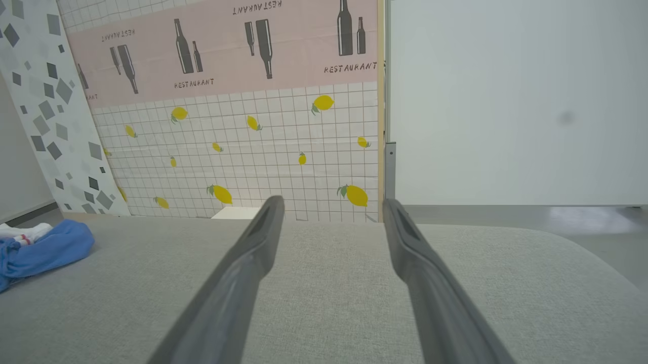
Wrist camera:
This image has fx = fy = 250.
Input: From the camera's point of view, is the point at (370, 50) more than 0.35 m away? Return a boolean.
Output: True
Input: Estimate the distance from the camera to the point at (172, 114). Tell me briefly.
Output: Depth: 1.009 m.
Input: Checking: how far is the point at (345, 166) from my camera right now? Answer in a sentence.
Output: It's roughly 0.945 m from the lens.
